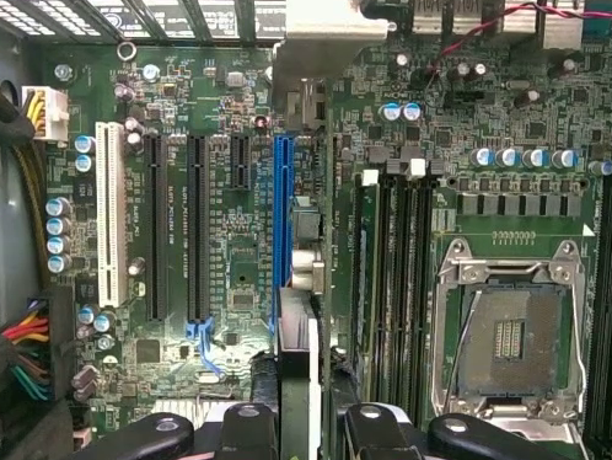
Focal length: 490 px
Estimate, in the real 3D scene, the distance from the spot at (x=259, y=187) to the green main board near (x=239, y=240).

Best guess: 1.1in.

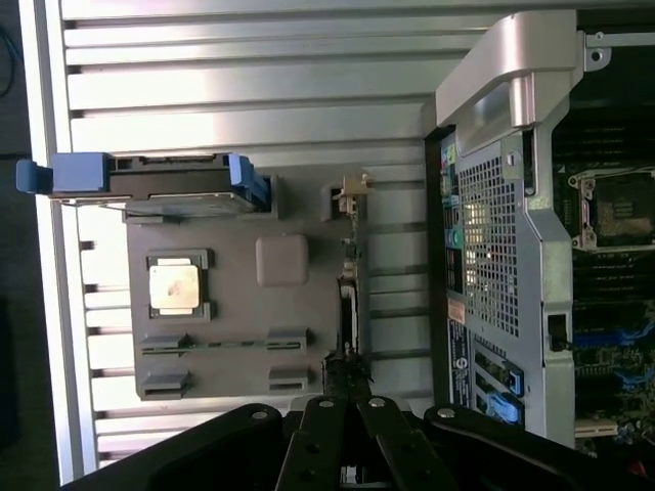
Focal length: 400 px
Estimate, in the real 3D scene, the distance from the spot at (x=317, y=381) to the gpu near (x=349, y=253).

Best guess: 5.6in.

